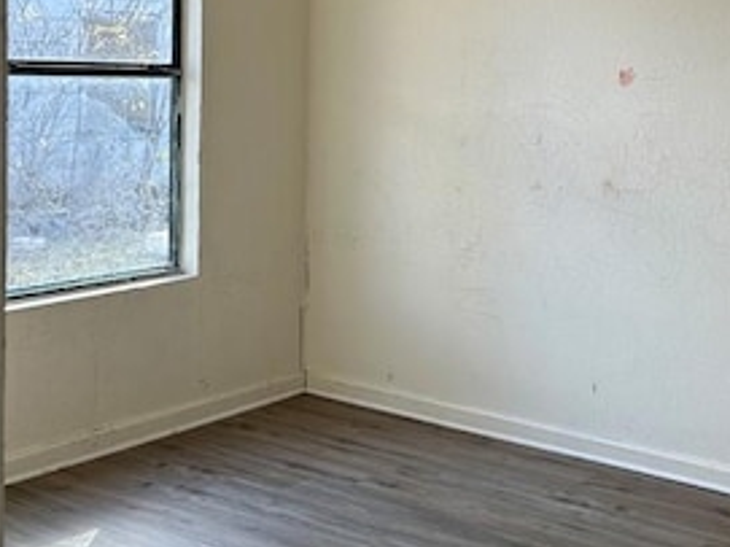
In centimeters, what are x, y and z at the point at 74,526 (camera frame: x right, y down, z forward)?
(-86, 74, 338)

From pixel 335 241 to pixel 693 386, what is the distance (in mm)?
1615

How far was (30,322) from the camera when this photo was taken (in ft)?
12.1

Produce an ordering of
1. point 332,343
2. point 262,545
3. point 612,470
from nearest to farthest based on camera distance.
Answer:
point 262,545, point 612,470, point 332,343

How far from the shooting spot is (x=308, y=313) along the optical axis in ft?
15.5

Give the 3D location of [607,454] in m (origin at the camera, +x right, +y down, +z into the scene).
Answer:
(0.87, 0.64, 3.95)

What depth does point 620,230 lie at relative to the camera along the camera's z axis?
150 inches

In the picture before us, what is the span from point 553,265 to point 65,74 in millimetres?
1857

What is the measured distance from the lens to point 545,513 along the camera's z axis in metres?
3.50

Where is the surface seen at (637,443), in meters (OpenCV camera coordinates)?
(0.96, 0.59, 3.88)

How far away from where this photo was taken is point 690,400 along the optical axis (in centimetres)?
374

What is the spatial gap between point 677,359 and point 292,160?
1782mm

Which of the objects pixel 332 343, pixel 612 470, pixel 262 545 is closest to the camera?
pixel 262 545

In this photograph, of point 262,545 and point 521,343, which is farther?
point 521,343

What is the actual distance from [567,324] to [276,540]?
1351 millimetres

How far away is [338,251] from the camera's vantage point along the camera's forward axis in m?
4.61

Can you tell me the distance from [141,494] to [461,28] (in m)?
2.02

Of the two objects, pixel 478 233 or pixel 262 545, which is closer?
pixel 262 545

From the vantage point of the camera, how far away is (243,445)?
410cm

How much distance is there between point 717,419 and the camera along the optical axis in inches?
145

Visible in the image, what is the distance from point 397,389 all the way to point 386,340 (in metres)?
0.20

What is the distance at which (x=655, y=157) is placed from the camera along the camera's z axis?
12.1 feet
